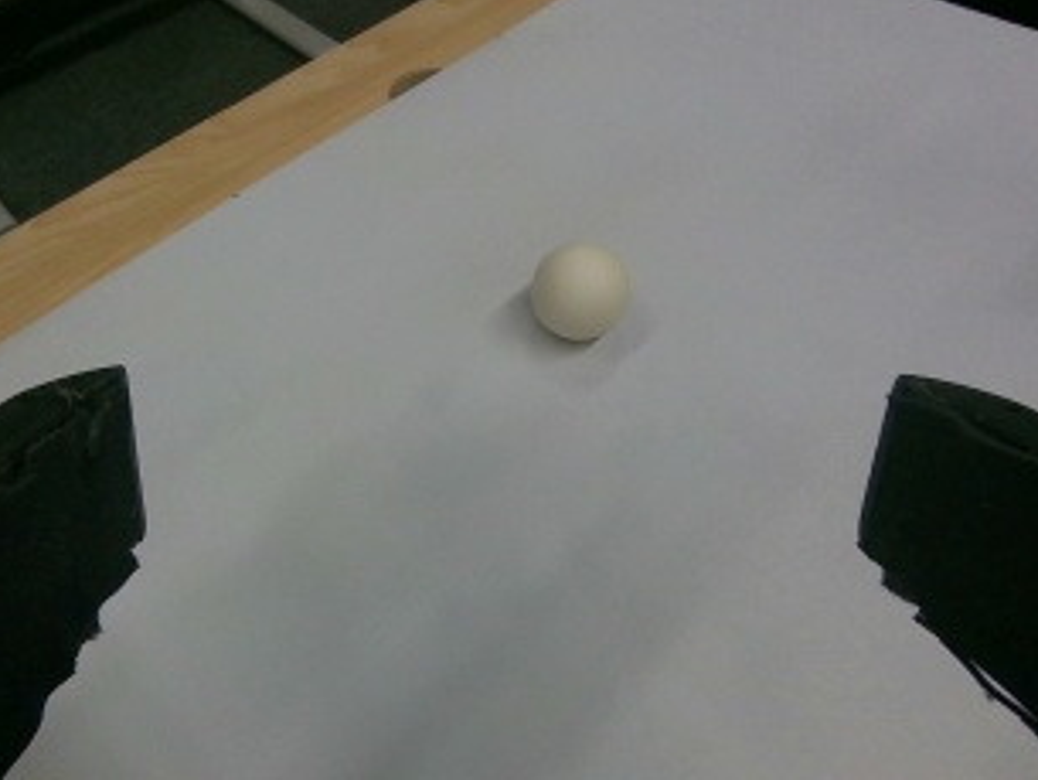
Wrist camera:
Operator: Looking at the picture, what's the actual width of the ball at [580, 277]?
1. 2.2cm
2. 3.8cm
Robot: 2
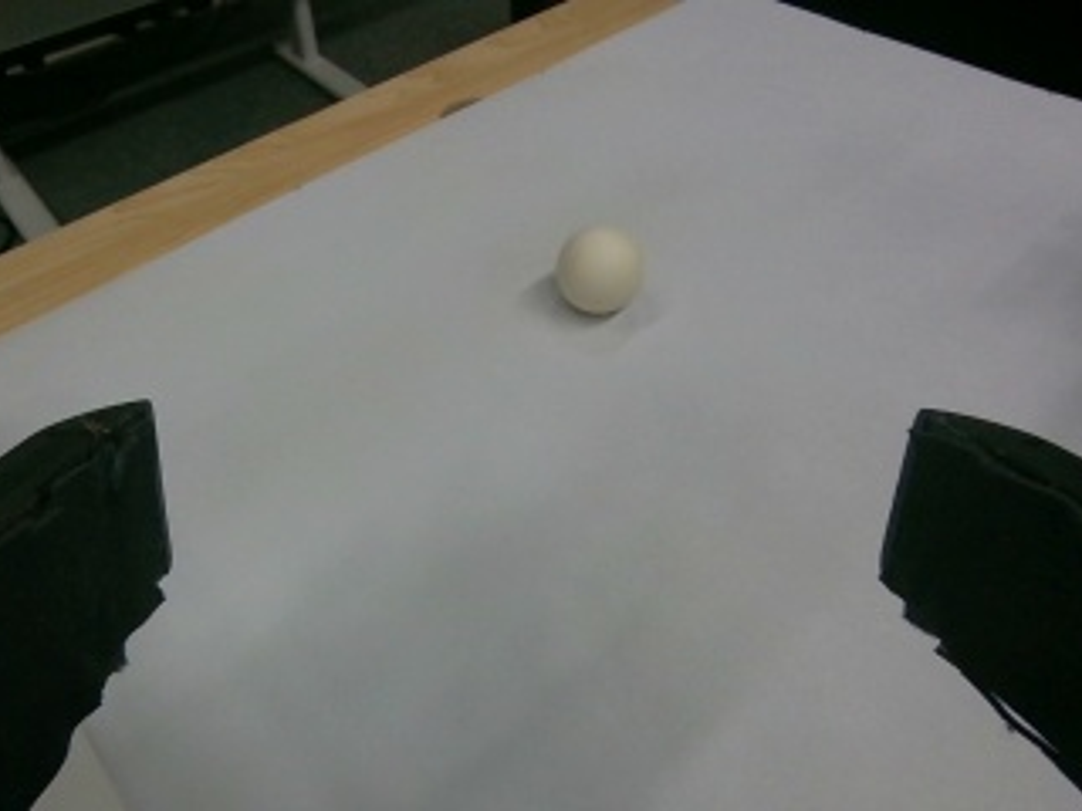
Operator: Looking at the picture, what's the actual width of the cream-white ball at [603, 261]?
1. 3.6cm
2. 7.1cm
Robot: 1
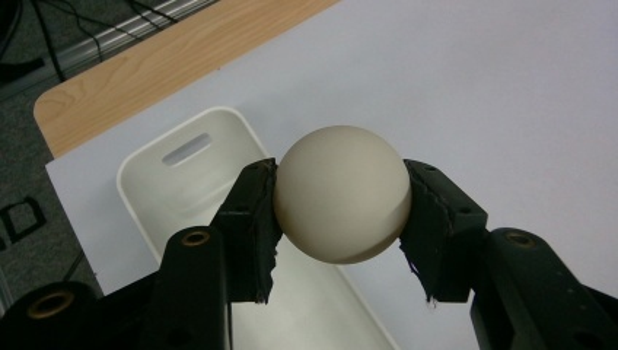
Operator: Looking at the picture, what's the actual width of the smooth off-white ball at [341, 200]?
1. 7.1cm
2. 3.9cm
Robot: 2
